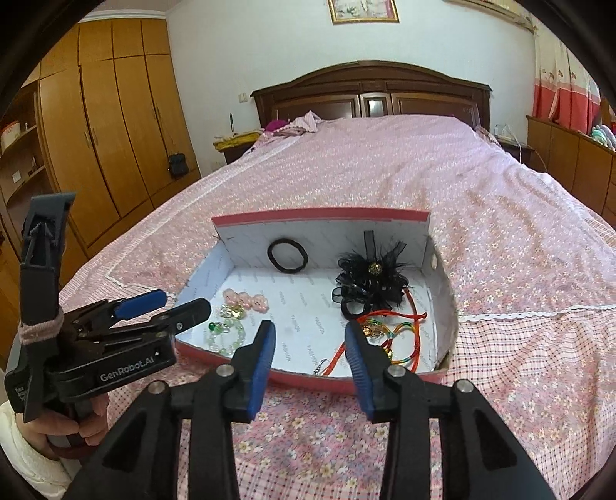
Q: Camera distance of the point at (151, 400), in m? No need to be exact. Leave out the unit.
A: 0.05
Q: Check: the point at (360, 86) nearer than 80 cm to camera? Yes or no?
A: No.
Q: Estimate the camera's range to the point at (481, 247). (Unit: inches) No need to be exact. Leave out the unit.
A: 11
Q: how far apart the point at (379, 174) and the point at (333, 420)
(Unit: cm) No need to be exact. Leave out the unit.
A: 57
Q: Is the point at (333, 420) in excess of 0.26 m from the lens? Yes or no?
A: No.
